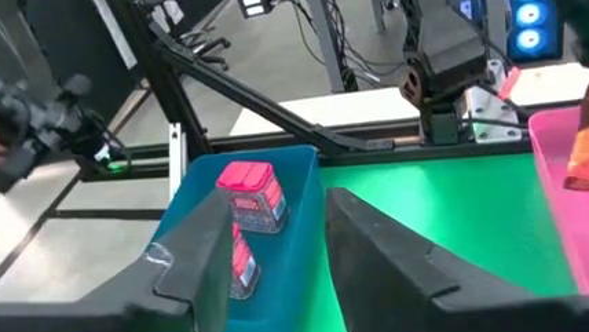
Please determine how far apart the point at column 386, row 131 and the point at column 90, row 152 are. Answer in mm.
514 millimetres
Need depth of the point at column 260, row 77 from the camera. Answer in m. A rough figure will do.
2.72 metres
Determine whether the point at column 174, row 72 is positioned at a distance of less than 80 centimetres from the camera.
yep
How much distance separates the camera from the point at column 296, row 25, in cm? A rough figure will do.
320 centimetres
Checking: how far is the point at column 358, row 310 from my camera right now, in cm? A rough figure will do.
9 centimetres
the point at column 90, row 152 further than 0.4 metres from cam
yep
